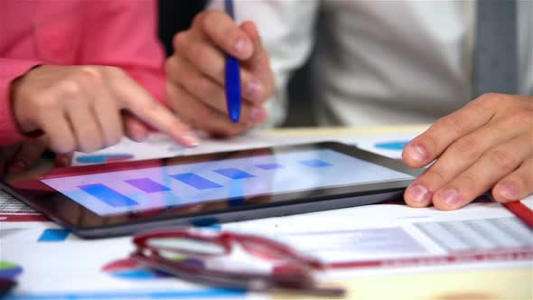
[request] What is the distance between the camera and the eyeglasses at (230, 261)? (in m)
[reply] 0.558 metres.
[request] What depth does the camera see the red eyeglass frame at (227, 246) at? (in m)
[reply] 0.559 metres.
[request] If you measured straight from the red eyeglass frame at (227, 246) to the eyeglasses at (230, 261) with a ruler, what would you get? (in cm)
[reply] 0.9 centimetres.
